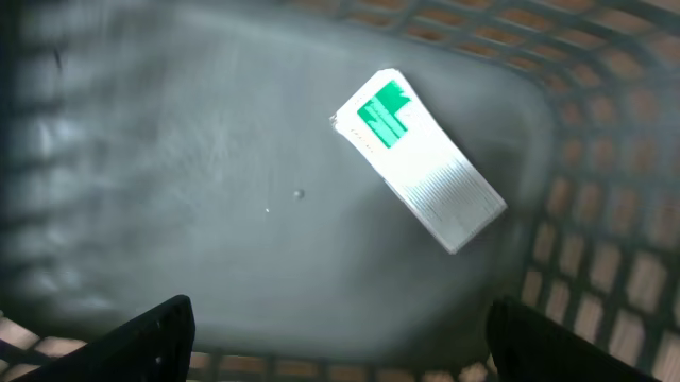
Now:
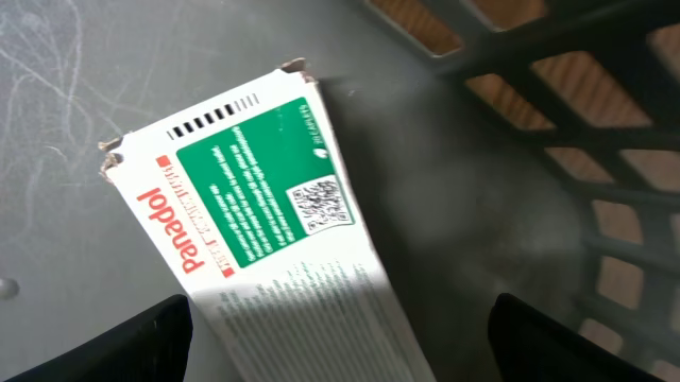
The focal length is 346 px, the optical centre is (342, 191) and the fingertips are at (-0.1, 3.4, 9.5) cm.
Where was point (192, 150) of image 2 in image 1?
[361, 109]
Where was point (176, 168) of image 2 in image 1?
[357, 117]
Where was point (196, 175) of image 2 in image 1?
[364, 118]
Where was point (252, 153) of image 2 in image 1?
[382, 104]
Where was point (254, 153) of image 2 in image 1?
[382, 104]
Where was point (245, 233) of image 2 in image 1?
[386, 135]
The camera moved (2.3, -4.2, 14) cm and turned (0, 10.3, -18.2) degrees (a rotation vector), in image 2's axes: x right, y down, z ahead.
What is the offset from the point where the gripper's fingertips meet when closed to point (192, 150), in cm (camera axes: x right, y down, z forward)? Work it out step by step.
Match in image 1: (361, 109)
Lens distortion: small
With the camera's turn undone = (361, 109) rotated by (0, -10.3, 18.2) degrees = (324, 109)
Parallax in x = 324 - 192 = 132 px
Pixels from centre = 324 - 342 = -18 px
Depth = (focal length * move right - pixels from centre * move ahead) / parallax = (346 * 2.3 - (-18) * 14) / 132 = (795.8 - (-252)) / 132 = 1047.8 / 132 = 7.9 cm
Right of the camera = (x - centre x) * depth / focal length = (192 - 342) * 7.9 / 346 = -3.4 cm
Down from the camera = (y - centre y) * depth / focal length = (150 - 191) * 7.9 / 346 = -0.9 cm
From the fingertips = (right, down, depth) - fingertips = (-3.4, -0.9, 7.9) - (-0.1, 3.4, 9.5) = (-3.3, -4.3, -1.6) cm
Would the fingertips close on that exact spot? no
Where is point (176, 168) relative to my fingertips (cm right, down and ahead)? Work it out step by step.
Match in image 1: (357, 117)
Lens distortion: small
With the camera's turn undone = (357, 117) rotated by (0, -10.3, 18.2) degrees = (318, 115)
Parallax in x = 318 - 176 = 142 px
Pixels from centre = 318 - 342 = -24 px
Depth = (focal length * move right - pixels from centre * move ahead) / parallax = (346 * 2.3 - (-24) * 14) / 142 = (795.8 - (-336)) / 142 = 1131.8 / 142 = 8.0 cm
Right of the camera = (x - centre x) * depth / focal length = (176 - 342) * 8.0 / 346 = -3.8 cm
Down from the camera = (y - centre y) * depth / focal length = (168 - 191) * 8.0 / 346 = -0.5 cm
From the fingertips = (right, down, depth) - fingertips = (-3.8, -0.5, 8.0) - (-0.1, 3.4, 9.5) = (-3.7, -3.9, -1.5) cm
Would the fingertips close on that exact spot? no
